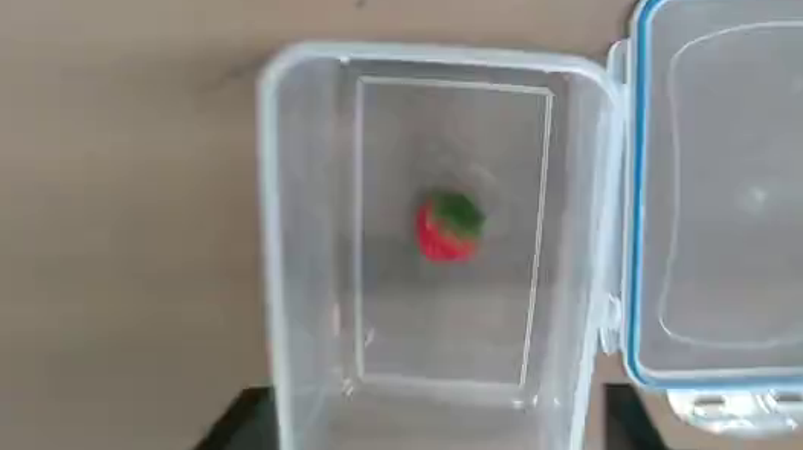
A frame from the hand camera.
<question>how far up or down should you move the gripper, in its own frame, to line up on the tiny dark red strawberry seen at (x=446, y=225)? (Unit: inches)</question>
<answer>up by 0.8</answer>
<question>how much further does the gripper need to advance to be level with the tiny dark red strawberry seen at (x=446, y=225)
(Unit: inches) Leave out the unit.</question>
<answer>5.0</answer>
